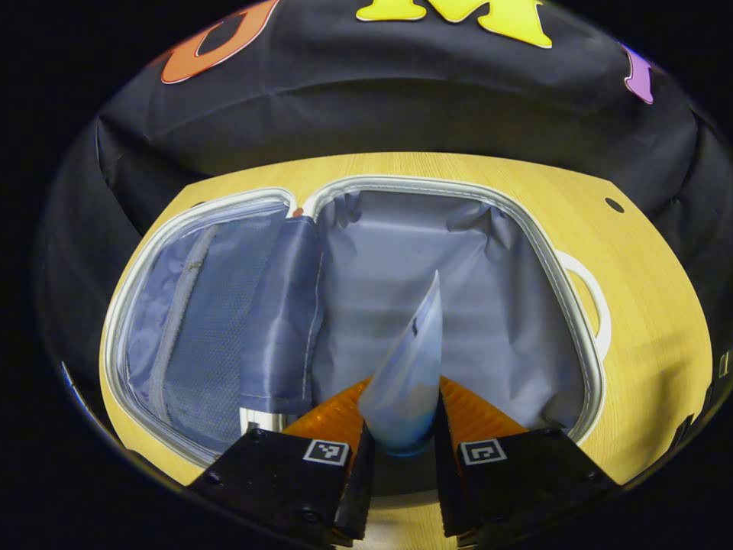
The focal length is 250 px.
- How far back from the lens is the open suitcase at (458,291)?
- approx. 215mm
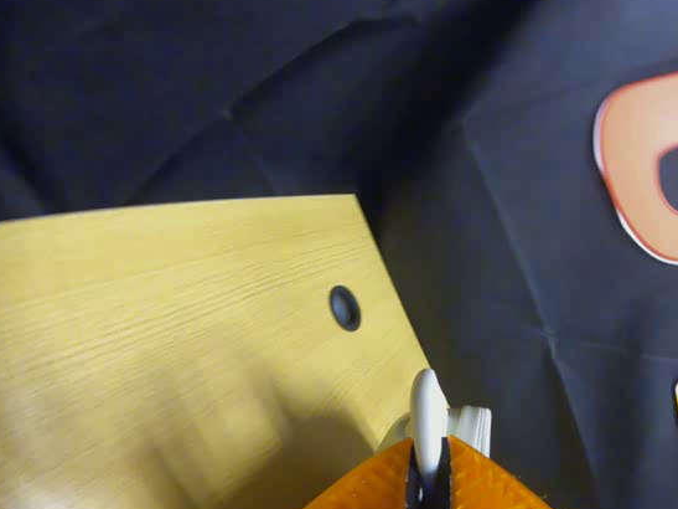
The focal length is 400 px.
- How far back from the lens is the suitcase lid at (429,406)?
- approx. 117mm
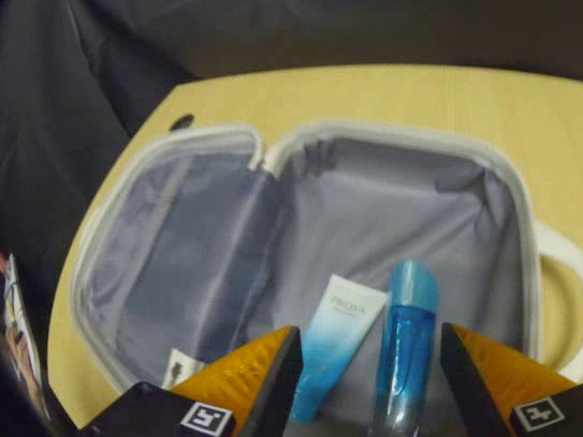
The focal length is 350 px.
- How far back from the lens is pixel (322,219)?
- approx. 338mm
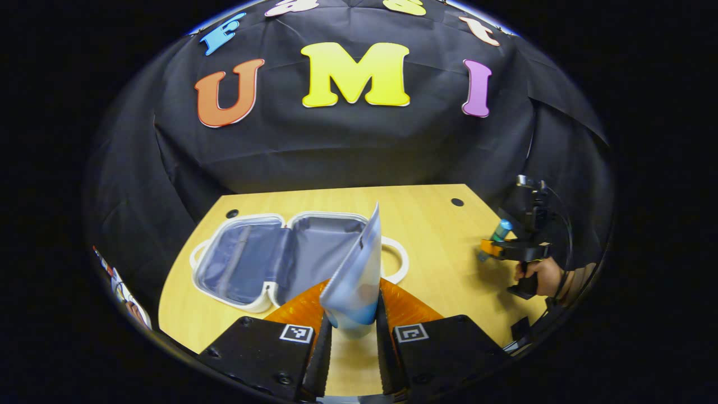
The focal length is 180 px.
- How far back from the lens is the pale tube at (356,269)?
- approx. 90mm
